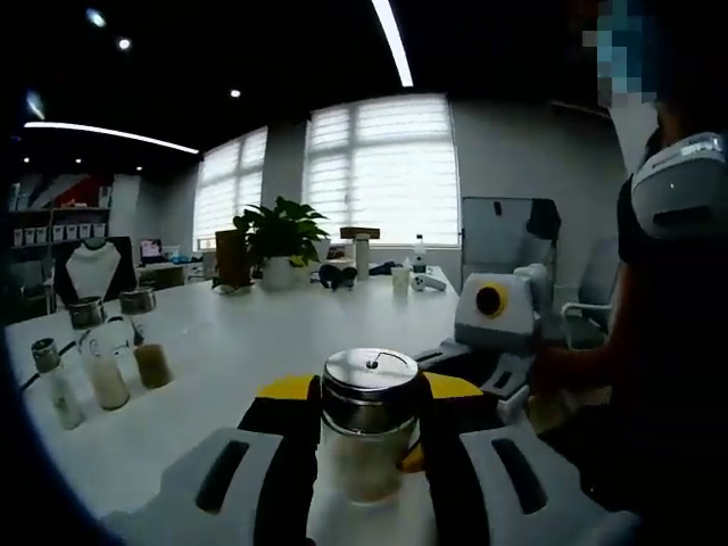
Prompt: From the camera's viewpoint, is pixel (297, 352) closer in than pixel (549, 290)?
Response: no

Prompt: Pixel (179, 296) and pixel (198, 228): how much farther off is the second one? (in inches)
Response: 102.1

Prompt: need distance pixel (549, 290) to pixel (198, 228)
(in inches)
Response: 176.2

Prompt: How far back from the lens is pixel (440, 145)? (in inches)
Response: 84.7

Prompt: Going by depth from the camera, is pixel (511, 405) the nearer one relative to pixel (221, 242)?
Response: yes

